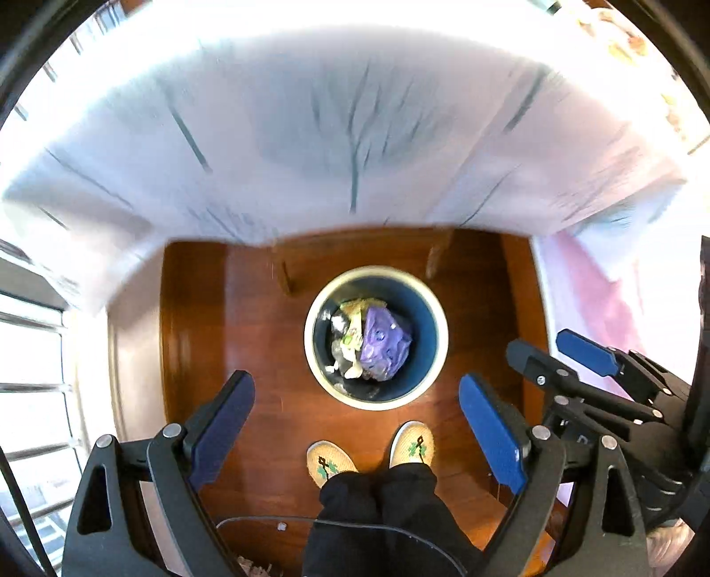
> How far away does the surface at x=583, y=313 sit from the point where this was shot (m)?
0.33
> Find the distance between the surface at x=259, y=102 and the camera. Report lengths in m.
0.09
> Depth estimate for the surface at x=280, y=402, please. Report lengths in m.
0.64
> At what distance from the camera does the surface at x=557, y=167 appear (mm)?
136
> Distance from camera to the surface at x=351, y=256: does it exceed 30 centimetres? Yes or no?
yes
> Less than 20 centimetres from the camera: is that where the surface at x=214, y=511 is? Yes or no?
no
